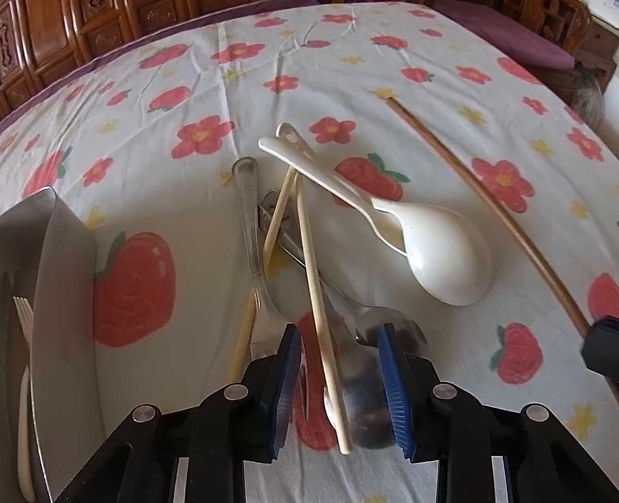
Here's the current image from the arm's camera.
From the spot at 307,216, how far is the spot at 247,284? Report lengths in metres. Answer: Best guess: 0.053 m.
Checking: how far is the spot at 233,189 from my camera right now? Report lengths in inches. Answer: Approximately 8.1 in.
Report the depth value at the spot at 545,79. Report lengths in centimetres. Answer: Close to 67.1 cm.
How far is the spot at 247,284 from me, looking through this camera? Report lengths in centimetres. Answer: About 17.0 cm from the camera.
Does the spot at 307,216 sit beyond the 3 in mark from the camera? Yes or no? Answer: yes
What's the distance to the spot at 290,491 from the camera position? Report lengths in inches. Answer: That's 4.5 in.
